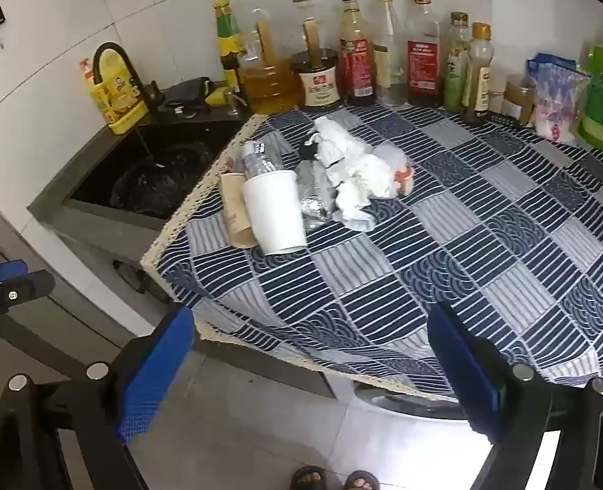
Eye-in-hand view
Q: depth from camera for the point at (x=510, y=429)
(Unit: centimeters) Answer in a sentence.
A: The image puts the point at (x=510, y=429) at a depth of 5.4 centimetres.
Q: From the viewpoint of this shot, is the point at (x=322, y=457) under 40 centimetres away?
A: nope
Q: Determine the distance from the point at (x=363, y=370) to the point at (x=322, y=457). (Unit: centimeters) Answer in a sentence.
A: The vector from the point at (x=363, y=370) to the point at (x=322, y=457) has a length of 74.1 centimetres.
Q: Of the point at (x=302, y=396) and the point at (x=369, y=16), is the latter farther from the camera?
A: nope
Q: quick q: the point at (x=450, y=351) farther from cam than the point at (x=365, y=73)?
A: nope
